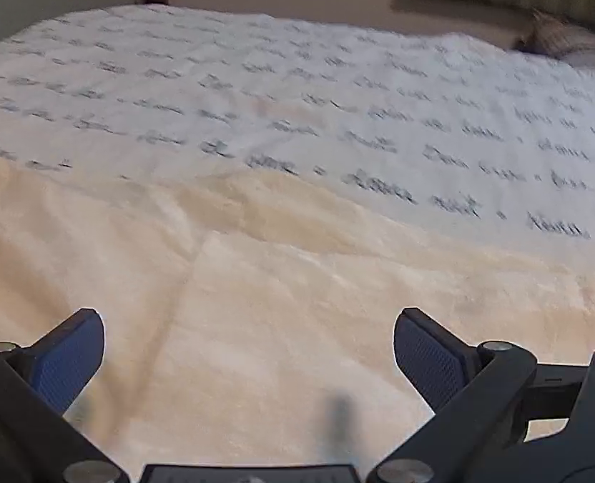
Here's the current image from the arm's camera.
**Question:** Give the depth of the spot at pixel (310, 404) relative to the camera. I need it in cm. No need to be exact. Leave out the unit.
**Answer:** 21

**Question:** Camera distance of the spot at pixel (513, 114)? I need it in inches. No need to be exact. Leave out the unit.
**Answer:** 19

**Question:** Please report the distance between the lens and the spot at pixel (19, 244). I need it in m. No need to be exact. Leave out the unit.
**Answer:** 0.24

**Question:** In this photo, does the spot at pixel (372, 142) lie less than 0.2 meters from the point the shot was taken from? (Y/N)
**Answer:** N

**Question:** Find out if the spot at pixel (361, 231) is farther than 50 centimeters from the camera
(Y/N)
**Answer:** N

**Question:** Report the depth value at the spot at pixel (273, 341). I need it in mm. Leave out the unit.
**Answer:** 226

